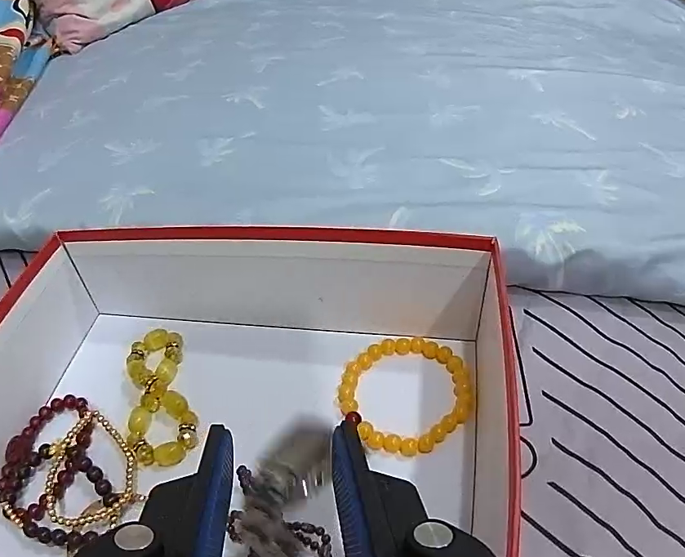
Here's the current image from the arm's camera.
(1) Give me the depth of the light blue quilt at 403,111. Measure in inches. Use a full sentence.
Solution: Measured from the camera, the light blue quilt at 403,111 is 15.0 inches away.
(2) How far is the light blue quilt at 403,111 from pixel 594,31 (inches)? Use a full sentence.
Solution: The vector from the light blue quilt at 403,111 to pixel 594,31 has a length of 17.1 inches.
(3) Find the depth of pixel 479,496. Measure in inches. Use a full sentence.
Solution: Pixel 479,496 sits 7.2 inches from the camera.
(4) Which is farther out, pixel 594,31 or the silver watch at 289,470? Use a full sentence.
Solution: Of pixel 594,31 and the silver watch at 289,470, the one with the larger depth is pixel 594,31.
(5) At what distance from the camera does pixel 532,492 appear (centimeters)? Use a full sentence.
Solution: The depth of pixel 532,492 is 18.9 centimeters.
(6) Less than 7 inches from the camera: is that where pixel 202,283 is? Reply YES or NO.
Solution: NO.
